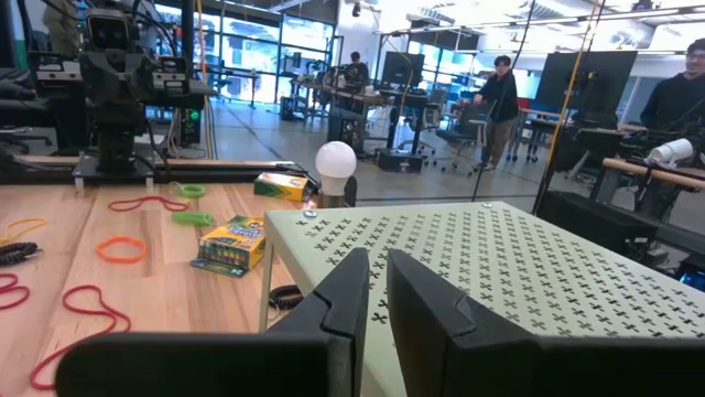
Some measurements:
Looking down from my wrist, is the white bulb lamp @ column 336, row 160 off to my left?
yes
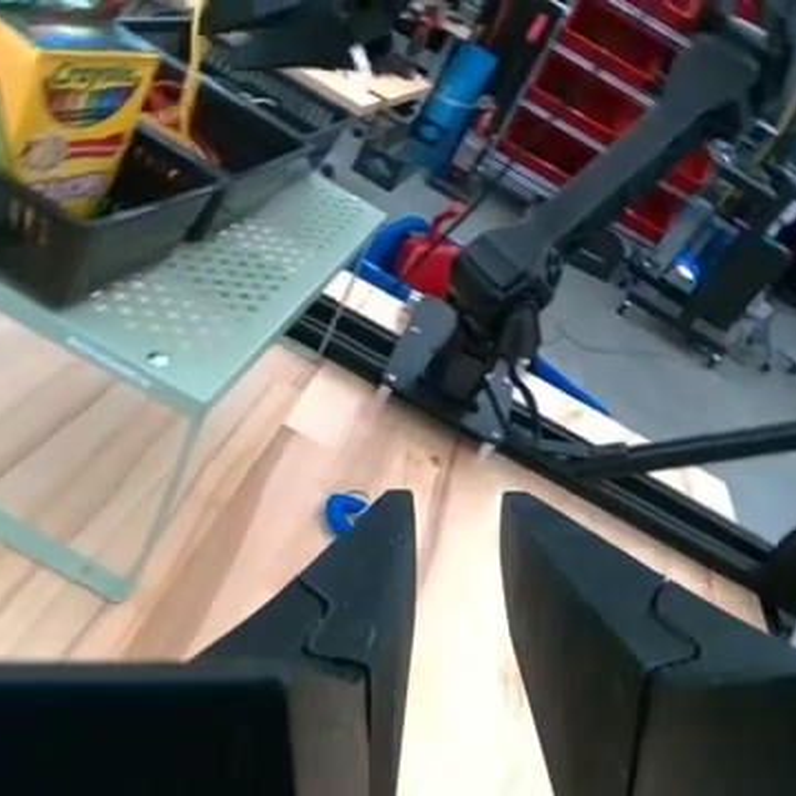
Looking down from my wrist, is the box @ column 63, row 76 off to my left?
yes
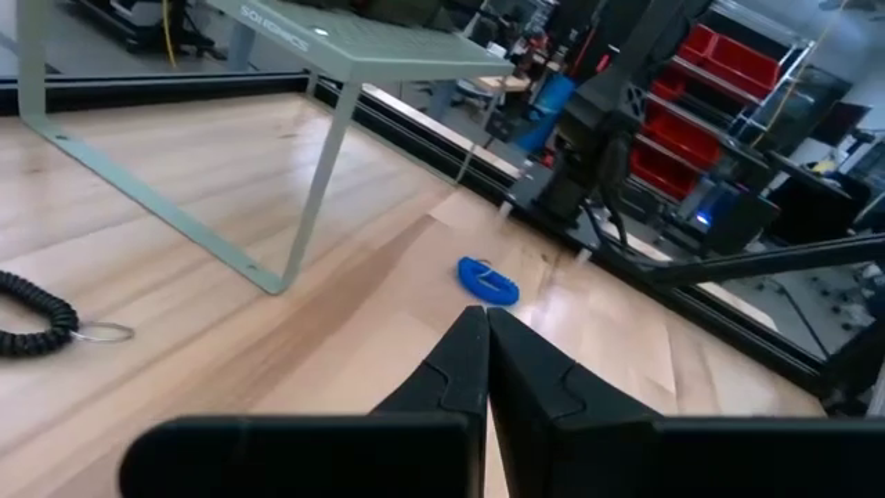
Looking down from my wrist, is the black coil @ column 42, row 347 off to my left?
yes
